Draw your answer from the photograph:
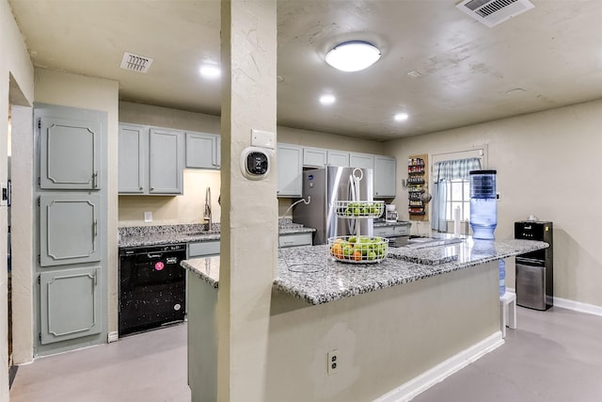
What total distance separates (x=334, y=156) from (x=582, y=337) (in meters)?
3.63

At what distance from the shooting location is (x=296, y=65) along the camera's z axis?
2684mm

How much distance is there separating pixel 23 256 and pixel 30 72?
1.48 metres

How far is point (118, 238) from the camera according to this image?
336 cm

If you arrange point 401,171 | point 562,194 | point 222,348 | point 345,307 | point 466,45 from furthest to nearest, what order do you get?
1. point 401,171
2. point 562,194
3. point 466,45
4. point 345,307
5. point 222,348

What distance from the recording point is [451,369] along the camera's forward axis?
92.9 inches

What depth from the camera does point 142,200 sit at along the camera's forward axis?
3.74 meters

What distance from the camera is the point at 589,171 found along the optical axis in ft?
12.2

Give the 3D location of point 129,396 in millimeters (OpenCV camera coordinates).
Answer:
(-1160, 1322, 2119)

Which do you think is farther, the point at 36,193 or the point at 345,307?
the point at 36,193

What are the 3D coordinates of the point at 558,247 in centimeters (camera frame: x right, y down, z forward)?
(325, 58, 396)

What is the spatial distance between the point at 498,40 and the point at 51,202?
377 centimetres

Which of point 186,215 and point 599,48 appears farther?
point 186,215

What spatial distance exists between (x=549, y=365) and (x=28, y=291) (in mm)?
4256

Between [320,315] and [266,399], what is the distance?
0.46 m

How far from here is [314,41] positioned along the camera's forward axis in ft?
7.44

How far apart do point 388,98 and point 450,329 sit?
8.00 ft

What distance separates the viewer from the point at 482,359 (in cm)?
256

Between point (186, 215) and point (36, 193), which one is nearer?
point (36, 193)

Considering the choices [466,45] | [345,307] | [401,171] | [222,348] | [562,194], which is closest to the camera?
[222,348]

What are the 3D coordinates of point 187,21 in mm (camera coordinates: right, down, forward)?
(-728, -1155, 2016)

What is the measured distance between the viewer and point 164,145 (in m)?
3.55

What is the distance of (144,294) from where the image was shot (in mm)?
3113
